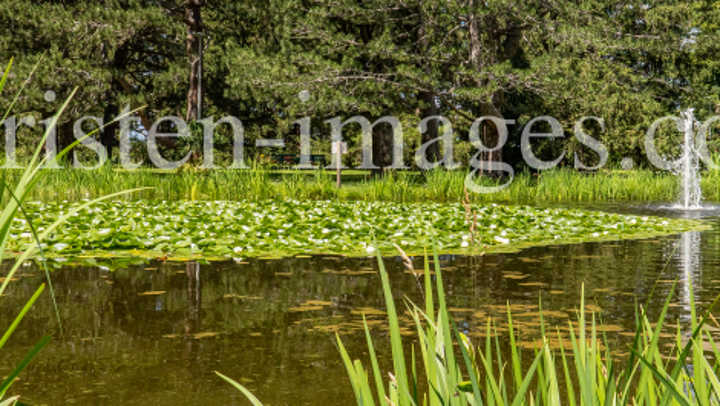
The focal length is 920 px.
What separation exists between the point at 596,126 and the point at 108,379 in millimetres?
17147

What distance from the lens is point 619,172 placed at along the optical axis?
17.5m

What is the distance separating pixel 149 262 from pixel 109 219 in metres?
2.24

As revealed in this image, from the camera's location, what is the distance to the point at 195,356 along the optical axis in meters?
4.23

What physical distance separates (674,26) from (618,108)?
2923mm

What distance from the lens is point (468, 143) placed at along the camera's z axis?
58.7ft

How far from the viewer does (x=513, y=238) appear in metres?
8.77

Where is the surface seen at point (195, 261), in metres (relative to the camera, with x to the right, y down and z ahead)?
(-1.33, 0.46, 7.56)

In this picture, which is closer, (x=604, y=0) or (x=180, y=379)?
(x=180, y=379)

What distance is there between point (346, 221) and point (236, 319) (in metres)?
4.57

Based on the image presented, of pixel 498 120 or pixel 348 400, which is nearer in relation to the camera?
pixel 348 400

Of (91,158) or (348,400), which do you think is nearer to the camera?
(348,400)

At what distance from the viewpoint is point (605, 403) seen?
5.03 feet

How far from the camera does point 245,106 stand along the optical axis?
2132 centimetres

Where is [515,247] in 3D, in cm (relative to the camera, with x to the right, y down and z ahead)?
(141, 40, 835)

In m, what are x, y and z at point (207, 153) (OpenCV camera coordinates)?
(-3.15, -1.03, 19.25)

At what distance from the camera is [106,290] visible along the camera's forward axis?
6.16 meters

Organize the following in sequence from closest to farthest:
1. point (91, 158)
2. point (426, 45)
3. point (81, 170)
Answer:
point (81, 170), point (426, 45), point (91, 158)

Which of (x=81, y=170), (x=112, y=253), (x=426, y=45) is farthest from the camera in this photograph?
(x=426, y=45)

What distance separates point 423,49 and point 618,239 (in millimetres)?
8780

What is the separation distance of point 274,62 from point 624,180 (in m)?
6.57

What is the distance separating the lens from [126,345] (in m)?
4.48

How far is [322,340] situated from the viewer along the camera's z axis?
446cm
